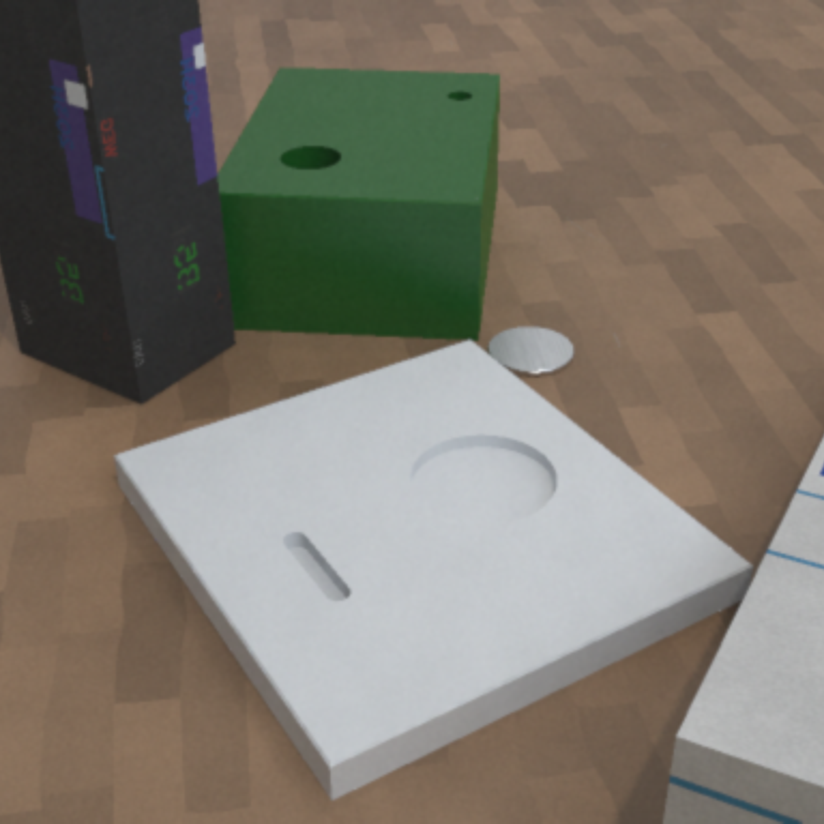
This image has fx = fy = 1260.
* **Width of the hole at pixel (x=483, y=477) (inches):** 1.3
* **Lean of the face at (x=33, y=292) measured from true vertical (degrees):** 0
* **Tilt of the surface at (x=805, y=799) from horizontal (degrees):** 90
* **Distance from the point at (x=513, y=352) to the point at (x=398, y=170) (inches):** 2.2
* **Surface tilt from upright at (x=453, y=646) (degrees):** 90
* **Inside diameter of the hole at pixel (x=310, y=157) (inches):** 0.7
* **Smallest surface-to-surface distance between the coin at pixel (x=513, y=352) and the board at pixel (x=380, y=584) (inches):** 0.2
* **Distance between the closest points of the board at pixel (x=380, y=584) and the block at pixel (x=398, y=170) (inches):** 0.5
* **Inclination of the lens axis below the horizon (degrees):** 34
